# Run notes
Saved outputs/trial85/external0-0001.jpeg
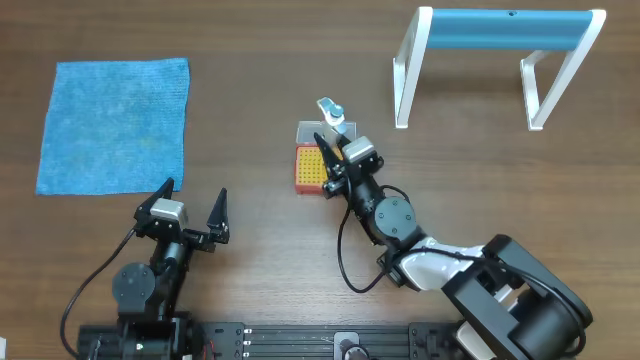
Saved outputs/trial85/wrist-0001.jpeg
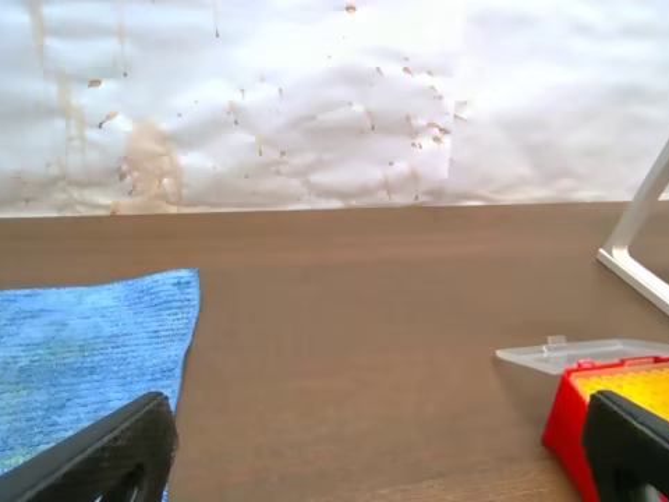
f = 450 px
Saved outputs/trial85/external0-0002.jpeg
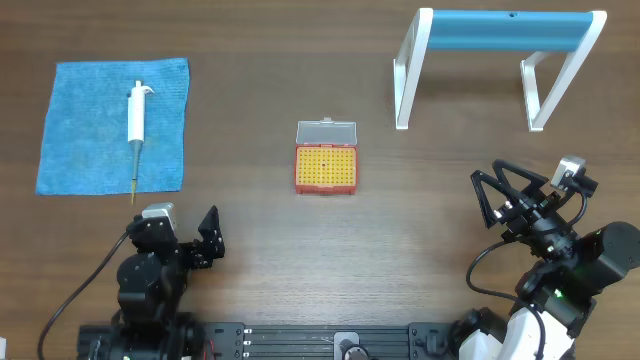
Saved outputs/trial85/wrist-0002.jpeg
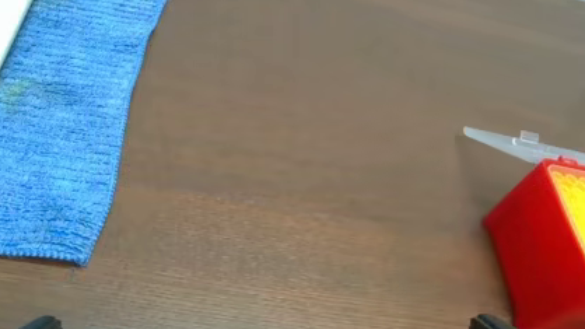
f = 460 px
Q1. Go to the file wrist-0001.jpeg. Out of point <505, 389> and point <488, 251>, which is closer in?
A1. Point <505, 389>

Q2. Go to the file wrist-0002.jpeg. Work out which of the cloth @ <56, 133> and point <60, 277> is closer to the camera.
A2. Point <60, 277>

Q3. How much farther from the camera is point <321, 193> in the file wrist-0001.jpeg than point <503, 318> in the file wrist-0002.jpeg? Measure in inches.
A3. 13.9 inches

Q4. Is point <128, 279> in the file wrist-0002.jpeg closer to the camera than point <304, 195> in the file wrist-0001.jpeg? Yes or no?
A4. Yes

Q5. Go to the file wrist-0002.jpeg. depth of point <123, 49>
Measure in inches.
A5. 12.5 inches

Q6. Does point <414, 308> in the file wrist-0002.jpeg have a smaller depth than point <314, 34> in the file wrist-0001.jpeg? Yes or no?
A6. Yes

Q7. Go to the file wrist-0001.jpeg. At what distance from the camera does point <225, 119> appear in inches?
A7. 22.2 inches

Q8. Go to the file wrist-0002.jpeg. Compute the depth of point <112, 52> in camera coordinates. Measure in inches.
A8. 12.3 inches

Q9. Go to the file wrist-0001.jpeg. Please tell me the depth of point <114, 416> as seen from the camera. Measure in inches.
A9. 3.4 inches

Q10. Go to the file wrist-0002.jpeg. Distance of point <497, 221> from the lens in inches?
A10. 11.9 inches

